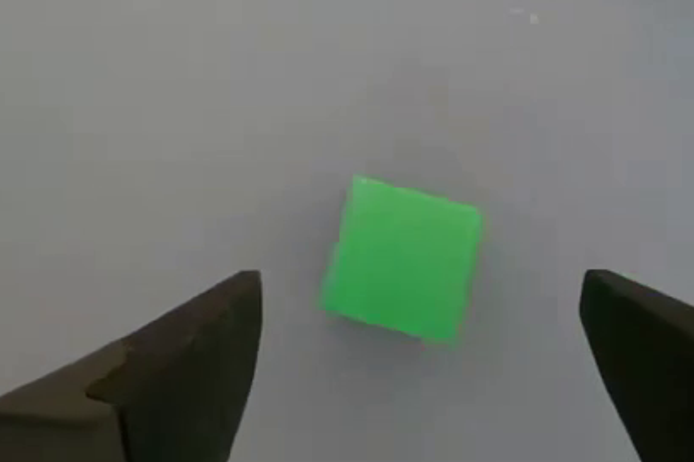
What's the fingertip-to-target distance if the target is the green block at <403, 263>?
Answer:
Around 14 millimeters to the green block at <403, 263>.
